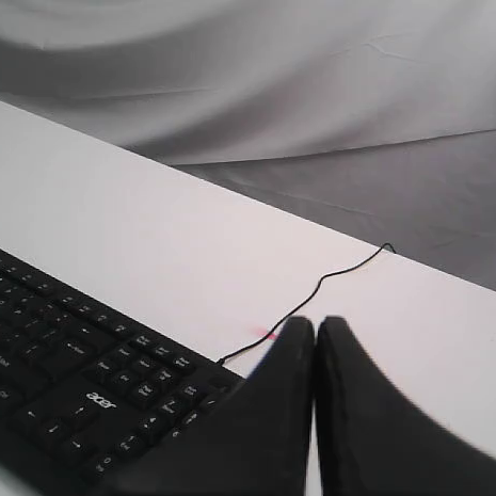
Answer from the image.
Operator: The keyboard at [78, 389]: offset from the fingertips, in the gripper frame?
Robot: Left 15.3 centimetres, down 14.7 centimetres and forward 19.6 centimetres
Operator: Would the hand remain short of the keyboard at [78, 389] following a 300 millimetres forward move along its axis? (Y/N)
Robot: N
